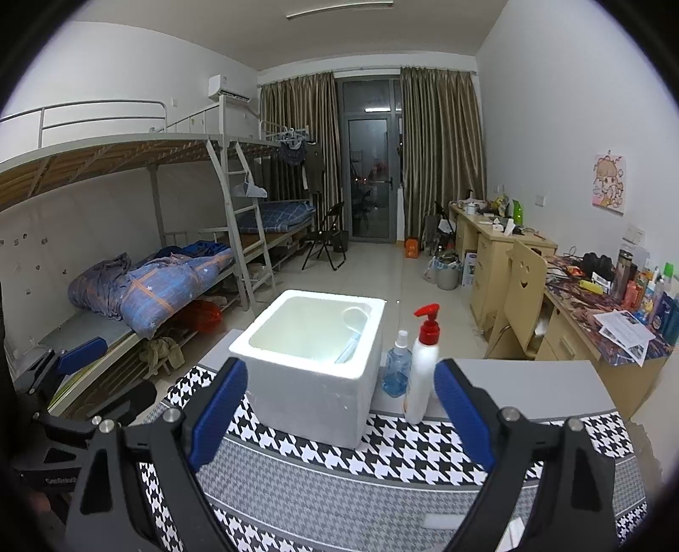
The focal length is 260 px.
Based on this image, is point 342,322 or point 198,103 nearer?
point 342,322

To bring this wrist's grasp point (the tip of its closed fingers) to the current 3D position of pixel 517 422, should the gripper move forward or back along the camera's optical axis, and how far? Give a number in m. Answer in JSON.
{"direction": "back", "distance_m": 0.068}

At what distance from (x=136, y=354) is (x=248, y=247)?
1.20 metres

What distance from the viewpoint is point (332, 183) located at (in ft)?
11.87

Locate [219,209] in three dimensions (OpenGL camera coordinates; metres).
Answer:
(-1.547, 1.016, -2.975)

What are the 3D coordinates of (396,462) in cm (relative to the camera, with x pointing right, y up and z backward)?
(8.0, -24.5, -30.3)

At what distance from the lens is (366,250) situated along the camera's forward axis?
370.2cm

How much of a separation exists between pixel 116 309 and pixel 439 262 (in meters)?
2.66

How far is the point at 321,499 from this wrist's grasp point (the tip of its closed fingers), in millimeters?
269

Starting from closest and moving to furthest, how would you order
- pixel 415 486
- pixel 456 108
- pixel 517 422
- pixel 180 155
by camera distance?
pixel 517 422 < pixel 415 486 < pixel 180 155 < pixel 456 108

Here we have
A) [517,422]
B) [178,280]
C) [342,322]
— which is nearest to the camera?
[517,422]

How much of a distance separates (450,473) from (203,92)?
12.428 ft

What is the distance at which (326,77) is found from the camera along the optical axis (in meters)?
2.89

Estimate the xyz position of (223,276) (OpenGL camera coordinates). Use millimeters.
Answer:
(-888, 96, -1848)

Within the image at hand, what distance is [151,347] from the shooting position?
1.34 meters

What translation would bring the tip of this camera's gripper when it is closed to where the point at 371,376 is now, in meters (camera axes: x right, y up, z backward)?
(0.043, -0.085, -0.217)

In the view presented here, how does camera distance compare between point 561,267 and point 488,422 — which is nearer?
point 488,422

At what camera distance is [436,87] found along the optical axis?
2635mm

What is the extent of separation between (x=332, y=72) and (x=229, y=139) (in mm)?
2466

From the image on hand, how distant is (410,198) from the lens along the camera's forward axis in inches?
134.56

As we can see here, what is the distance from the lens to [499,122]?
216.3 cm

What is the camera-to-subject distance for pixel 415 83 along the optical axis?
2681mm

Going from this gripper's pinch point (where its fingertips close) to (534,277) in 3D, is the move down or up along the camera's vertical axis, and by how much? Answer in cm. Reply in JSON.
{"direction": "up", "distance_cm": 8.3}

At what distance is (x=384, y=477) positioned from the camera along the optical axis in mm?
282

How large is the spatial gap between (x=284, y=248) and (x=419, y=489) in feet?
10.69

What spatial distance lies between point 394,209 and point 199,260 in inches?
115.70

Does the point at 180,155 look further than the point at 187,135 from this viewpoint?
Yes
